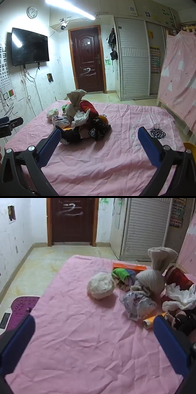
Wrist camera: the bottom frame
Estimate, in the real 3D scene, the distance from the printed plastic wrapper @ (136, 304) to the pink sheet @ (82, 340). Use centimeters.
Close to 10.8 cm.
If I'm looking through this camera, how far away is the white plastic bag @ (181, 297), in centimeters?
Estimated at 22.3 cm.
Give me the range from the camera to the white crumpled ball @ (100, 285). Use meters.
Estimated at 0.270 m.
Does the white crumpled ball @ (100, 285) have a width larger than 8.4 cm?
No
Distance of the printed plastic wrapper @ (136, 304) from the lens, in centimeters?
23.4 cm or so.
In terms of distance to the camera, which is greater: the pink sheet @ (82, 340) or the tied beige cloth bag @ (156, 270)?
The tied beige cloth bag is deeper.
